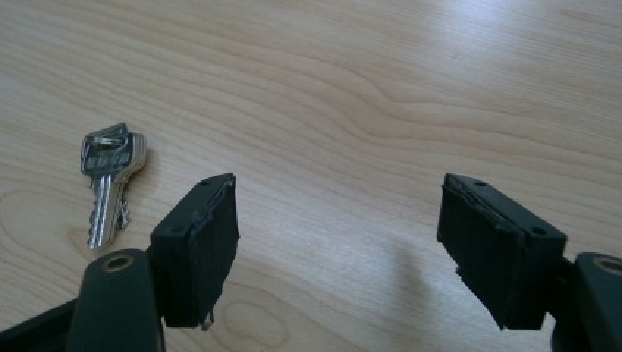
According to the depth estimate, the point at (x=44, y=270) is 12.7 centimeters from the camera.
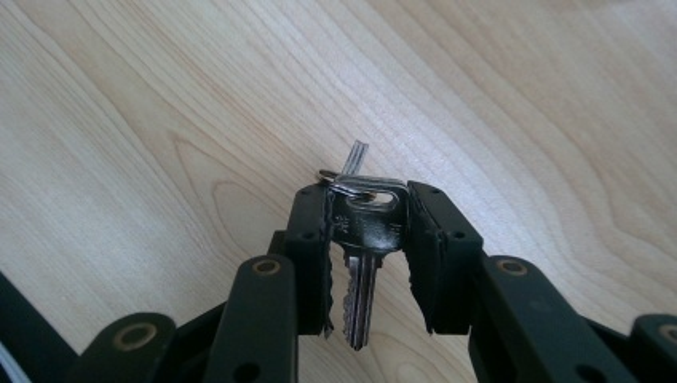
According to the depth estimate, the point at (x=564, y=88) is 16.5 centimeters from the camera.
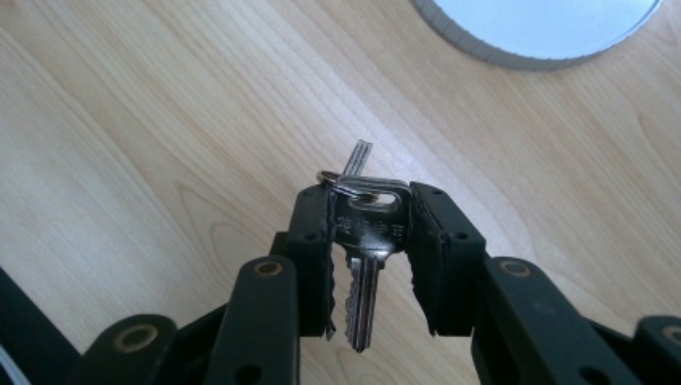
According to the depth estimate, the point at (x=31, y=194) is 19.2 centimeters from the camera.
